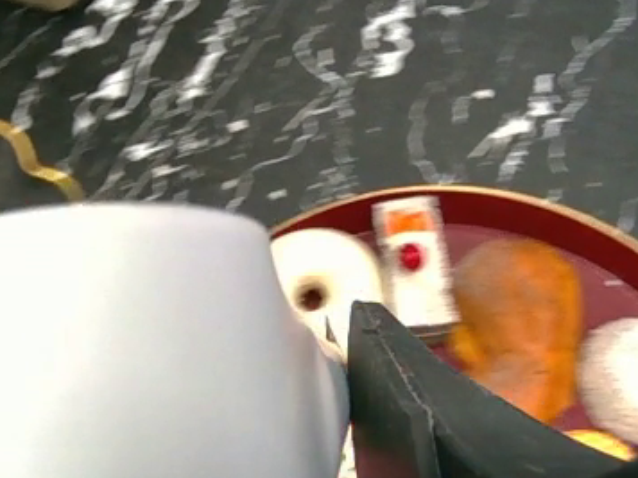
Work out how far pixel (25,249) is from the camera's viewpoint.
About 7.9 cm.
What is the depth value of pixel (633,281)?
About 37.6 cm.
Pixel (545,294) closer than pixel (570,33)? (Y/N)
Y.
